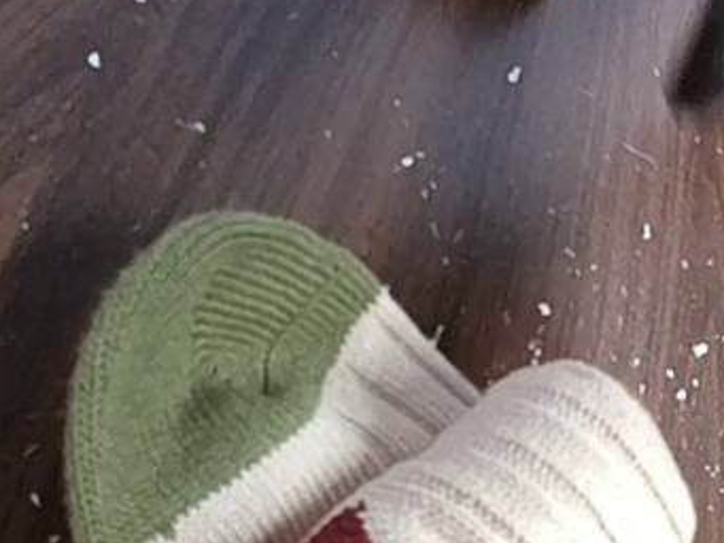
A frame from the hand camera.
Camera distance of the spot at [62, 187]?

12.1 cm

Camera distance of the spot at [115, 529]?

8.5 cm

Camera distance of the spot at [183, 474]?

9.7 cm

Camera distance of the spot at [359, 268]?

12.3 cm

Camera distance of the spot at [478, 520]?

9.1 cm

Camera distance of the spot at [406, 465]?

10.2 cm

